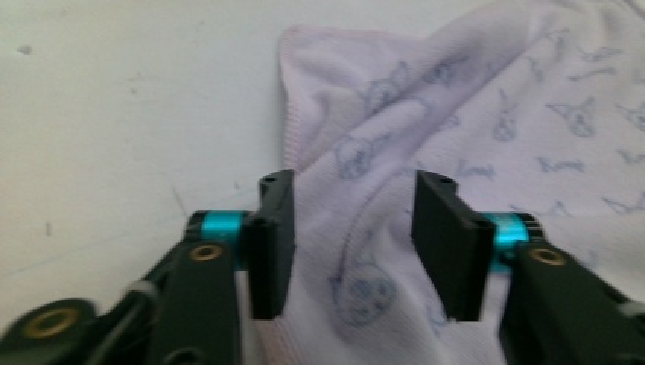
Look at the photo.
<question>How much further from the lens than the surface at x=309, y=304 is the surface at x=101, y=155? Tell me briefly.</question>
<answer>3.9 cm.</answer>
<question>Depth reading at the surface at x=574, y=277? Tell me briefly.</question>
<answer>That's 6.1 cm.</answer>
<question>Range to the surface at x=373, y=289? Tell me briefly.</question>
<answer>Somewhere near 9.6 cm.</answer>
